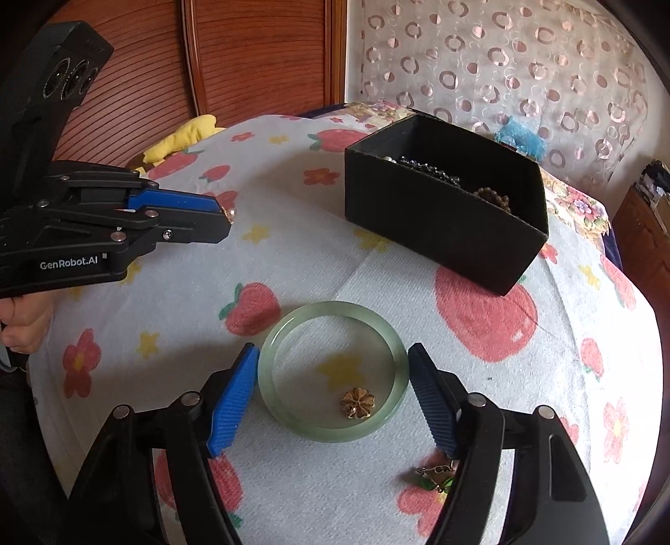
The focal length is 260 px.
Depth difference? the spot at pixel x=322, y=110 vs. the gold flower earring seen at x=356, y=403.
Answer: 0.895 meters
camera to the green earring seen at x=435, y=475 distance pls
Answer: 0.085 meters
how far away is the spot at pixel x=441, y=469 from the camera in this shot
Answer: 0.086 meters
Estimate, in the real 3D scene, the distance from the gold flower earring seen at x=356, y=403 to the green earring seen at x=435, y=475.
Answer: 0.052 meters
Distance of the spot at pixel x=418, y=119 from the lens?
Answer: 0.198 meters
